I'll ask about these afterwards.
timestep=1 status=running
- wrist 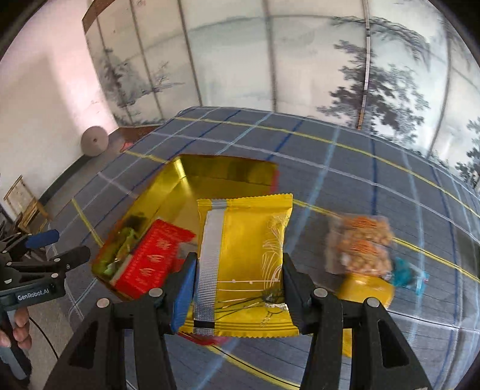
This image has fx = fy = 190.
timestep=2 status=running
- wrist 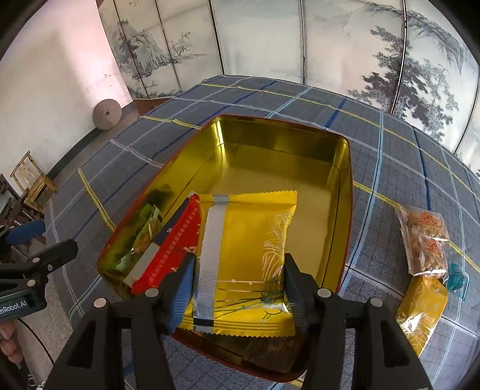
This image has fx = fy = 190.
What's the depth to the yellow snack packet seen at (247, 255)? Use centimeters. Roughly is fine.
approximately 10 centimeters
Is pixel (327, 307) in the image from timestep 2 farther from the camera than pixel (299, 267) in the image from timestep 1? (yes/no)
no
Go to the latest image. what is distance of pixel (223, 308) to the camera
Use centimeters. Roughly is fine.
approximately 9 centimeters
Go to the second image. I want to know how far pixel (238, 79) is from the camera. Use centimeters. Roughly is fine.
approximately 52 centimeters
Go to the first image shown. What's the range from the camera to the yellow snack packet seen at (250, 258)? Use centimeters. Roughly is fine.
approximately 10 centimeters
